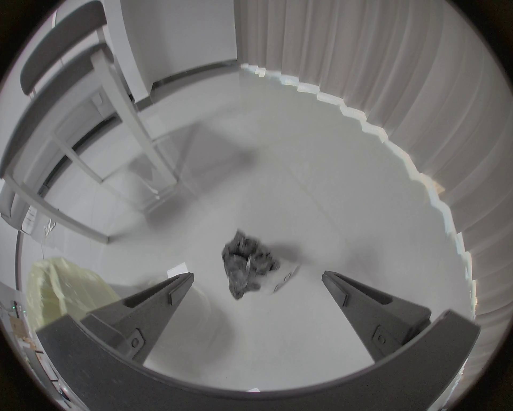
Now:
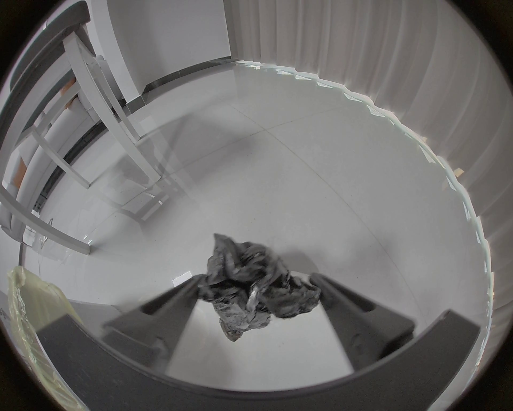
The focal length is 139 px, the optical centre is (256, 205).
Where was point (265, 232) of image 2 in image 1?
[259, 233]
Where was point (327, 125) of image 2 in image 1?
[319, 144]
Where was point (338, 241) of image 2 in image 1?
[314, 244]
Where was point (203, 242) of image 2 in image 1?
[212, 238]
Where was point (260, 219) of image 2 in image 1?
[256, 224]
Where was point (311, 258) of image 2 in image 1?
[292, 255]
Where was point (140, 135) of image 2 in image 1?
[152, 139]
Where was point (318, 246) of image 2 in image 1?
[298, 246]
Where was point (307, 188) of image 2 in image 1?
[294, 201]
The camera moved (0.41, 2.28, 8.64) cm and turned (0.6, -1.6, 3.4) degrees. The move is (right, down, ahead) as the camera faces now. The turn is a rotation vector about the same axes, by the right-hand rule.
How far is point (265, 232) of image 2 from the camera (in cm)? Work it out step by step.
Match in image 1: (259, 233)
Lens distortion: small
Without the rotation = (259, 233) rotated by (-0.6, 1.6, -3.4) degrees = (265, 234)
Parallax in y = 234 - 232 = 2 px, too small to triangulate
Depth ≈ 25.1 cm
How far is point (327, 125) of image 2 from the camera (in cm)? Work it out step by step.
Match in image 1: (319, 144)
Lens distortion: too large to triangulate
Depth ≈ 41.5 cm
